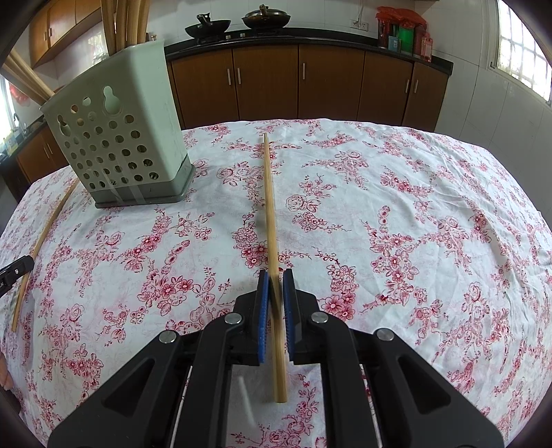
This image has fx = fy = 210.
Answer this for the image: the surface at <315, 325> closer to the camera than the surface at <389, 227>?
yes

Of the surface at <372, 235> and the surface at <426, 148>, which has the smaller depth? Answer in a sentence.
Comparing how far the surface at <372, 235> and the surface at <426, 148> are from the camera, the nearer is the surface at <372, 235>.

Determine whether the surface at <307, 132> is positioned at a distance of less than 570 mm from the camera.
yes

Range to the surface at <439, 225>? Answer in a sentence.
The surface at <439, 225> is at a depth of 159 mm.

Find the real distance, not the image one, between the surface at <315, 325> and the surface at <439, 225>. Answer in a sentence.
A straight line from the surface at <315, 325> to the surface at <439, 225> would be 167 mm long.

What is the true 3D distance from the surface at <307, 132> to the surface at <414, 227>? Answer in a sentence.
In the real scene, the surface at <307, 132> and the surface at <414, 227> are separated by 185 mm, point to point.

I'd like the distance from the camera to the surface at <414, 227>. Answer in a sentence.
The surface at <414, 227> appears at a camera distance of 158 mm.

